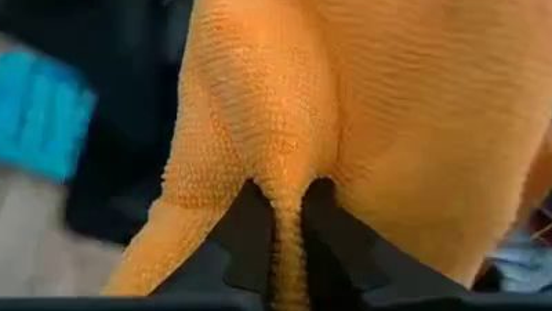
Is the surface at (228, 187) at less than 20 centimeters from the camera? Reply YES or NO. YES.
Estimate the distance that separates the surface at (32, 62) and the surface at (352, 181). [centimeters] Roughly 34.1 centimeters.
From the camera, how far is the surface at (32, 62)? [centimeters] Roughly 35.0 centimeters.
